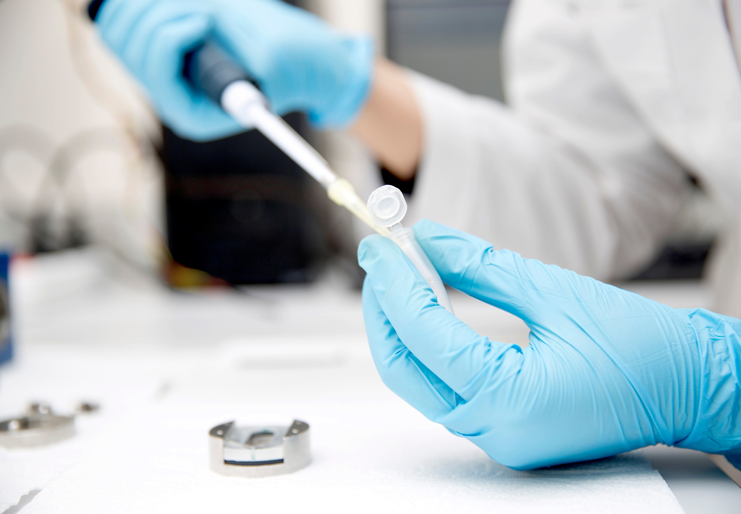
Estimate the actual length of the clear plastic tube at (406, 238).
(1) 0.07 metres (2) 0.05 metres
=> (2)
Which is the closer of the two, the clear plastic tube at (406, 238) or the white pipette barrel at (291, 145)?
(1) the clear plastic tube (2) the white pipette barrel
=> (1)
